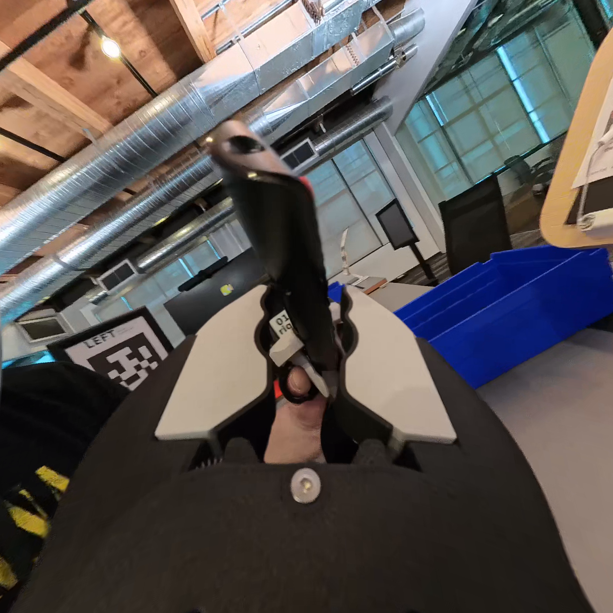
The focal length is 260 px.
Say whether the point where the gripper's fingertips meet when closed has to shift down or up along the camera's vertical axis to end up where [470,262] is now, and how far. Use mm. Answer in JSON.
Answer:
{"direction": "up", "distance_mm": 213}

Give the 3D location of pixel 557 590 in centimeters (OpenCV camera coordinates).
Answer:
(4.0, 4.5, 4.1)

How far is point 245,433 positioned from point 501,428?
2.57 inches

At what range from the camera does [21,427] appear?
299 mm

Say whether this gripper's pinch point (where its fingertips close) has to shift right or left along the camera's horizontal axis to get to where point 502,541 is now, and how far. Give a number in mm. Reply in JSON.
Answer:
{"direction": "right", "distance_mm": 33}

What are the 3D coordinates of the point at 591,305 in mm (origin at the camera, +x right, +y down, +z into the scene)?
(386, -1, 348)

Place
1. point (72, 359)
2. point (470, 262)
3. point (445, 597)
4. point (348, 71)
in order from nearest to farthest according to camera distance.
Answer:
point (445, 597)
point (72, 359)
point (470, 262)
point (348, 71)

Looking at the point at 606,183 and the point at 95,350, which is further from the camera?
the point at 95,350

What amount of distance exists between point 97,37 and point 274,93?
5.578ft

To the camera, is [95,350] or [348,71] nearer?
[95,350]

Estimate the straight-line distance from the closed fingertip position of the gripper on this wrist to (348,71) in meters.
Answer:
3.896

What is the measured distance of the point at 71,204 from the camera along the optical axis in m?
2.507

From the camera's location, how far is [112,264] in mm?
4562

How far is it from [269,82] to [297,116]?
2.257 ft

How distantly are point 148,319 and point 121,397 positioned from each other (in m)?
0.423

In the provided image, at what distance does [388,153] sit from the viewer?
16.230 ft

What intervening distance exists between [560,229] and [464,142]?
5.995 meters

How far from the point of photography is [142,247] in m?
4.683

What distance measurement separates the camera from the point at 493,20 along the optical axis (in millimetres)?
3616

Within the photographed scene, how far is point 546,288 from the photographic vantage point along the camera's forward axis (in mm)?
339

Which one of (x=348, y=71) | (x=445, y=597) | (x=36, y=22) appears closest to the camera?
(x=445, y=597)

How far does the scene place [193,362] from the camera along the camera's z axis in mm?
81

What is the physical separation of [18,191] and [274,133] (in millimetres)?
2881

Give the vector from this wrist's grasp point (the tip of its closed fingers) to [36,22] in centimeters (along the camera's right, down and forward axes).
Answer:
(-185.5, -194.0, 162.1)

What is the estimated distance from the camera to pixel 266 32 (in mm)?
2260

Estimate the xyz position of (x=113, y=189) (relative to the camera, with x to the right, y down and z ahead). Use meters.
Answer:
(-1.983, -1.204, 2.646)

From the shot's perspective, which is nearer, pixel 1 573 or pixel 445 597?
pixel 445 597
